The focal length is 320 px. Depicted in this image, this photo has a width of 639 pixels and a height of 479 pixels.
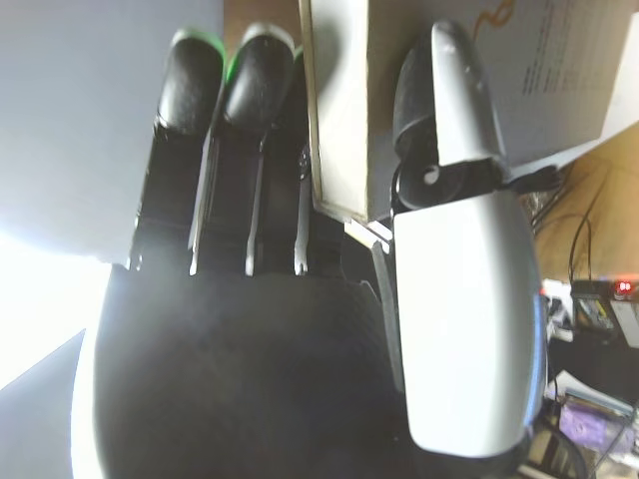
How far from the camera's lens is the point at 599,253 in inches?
24.31

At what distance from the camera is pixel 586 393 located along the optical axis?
0.748 metres

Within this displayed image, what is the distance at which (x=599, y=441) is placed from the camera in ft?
2.461

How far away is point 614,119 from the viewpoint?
1.148 feet

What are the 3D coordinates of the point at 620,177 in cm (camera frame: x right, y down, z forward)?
(66.4, -18.2, 66.6)

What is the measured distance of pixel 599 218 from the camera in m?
0.659

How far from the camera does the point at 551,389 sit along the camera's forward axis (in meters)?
0.838

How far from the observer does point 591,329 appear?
67.7 cm

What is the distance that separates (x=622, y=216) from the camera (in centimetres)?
62.7

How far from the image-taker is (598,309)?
60.4 cm
